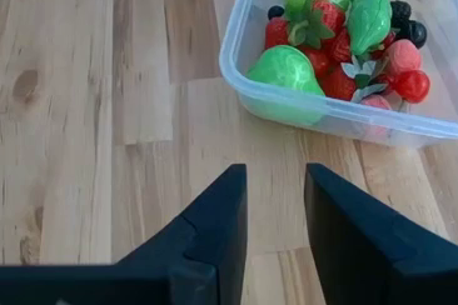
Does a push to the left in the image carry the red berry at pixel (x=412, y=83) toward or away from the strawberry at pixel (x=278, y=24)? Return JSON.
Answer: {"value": "toward"}
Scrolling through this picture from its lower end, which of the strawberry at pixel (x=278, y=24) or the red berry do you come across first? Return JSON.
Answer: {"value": "the red berry"}
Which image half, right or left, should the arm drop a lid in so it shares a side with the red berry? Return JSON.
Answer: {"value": "right"}
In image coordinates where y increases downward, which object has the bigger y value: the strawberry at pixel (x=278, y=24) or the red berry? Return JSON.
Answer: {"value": "the red berry"}
